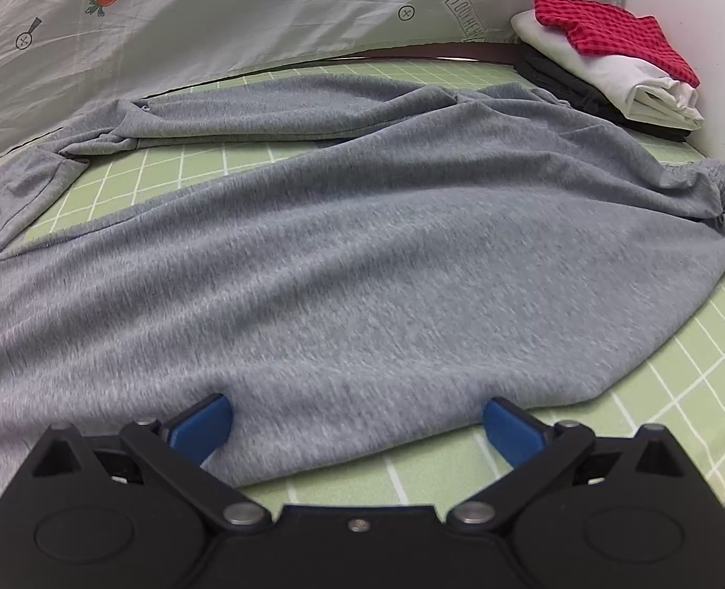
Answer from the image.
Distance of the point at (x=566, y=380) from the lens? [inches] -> 6.2 inches
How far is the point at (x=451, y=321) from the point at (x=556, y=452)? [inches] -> 4.4 inches
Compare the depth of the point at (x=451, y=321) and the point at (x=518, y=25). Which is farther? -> The point at (x=518, y=25)
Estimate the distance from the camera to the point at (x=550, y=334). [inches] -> 7.0 inches
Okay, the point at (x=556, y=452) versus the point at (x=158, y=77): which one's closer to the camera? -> The point at (x=556, y=452)
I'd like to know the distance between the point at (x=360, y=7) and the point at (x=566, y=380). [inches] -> 22.6 inches
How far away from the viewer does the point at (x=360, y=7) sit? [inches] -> 18.6 inches
